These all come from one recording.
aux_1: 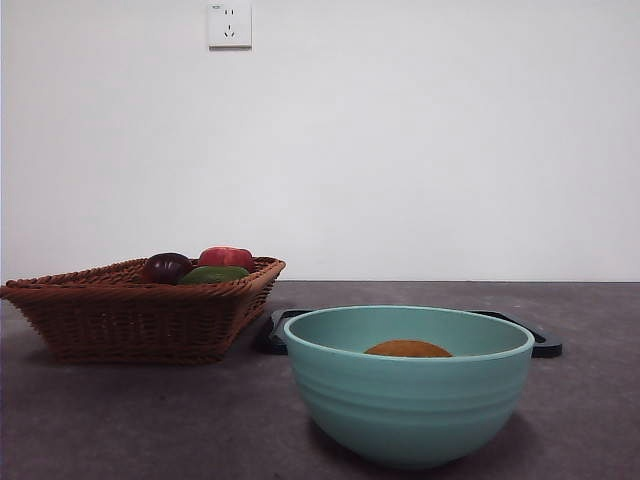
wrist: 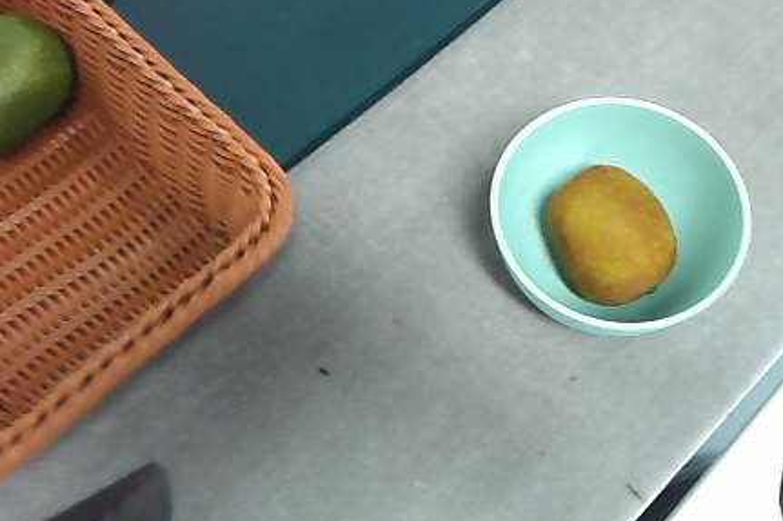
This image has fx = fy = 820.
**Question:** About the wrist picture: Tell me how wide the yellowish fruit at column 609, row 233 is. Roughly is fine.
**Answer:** 0.06 m

